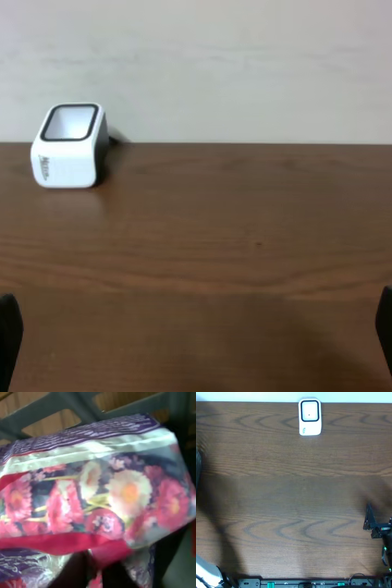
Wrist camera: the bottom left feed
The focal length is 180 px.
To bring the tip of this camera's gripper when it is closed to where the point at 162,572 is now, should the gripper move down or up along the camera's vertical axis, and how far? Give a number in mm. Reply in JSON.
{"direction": "down", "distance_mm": 31}

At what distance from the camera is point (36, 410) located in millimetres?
66

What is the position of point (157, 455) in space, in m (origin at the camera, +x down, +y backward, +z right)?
(-0.012, -0.063, 0.021)

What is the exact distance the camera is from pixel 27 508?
0.064 metres

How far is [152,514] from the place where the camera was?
61 mm

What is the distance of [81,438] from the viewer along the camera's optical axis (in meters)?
0.073

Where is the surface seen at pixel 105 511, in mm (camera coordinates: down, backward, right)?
(7, -61, 3)

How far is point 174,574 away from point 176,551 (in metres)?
0.019

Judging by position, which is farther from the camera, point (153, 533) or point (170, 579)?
point (170, 579)

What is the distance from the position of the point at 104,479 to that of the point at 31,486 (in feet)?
0.092

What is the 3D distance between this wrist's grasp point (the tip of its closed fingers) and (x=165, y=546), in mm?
72

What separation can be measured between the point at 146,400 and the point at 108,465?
0.105 feet

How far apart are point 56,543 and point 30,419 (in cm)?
5.0

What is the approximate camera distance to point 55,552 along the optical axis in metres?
0.068

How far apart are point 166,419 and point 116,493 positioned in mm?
50

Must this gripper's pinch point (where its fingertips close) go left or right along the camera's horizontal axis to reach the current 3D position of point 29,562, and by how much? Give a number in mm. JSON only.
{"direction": "left", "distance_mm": 31}

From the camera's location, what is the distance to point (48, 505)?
0.063 metres

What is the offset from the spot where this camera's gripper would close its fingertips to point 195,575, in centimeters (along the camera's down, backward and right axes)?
(2.9, -3.6, 7.6)

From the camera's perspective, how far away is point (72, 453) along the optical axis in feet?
0.227

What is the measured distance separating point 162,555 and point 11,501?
0.121 metres

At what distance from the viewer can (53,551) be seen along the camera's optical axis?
0.221 ft

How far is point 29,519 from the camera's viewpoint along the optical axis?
0.063m

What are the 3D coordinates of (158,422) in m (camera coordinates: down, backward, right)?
(-0.027, -0.072, 0.025)

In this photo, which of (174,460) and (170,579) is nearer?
(174,460)
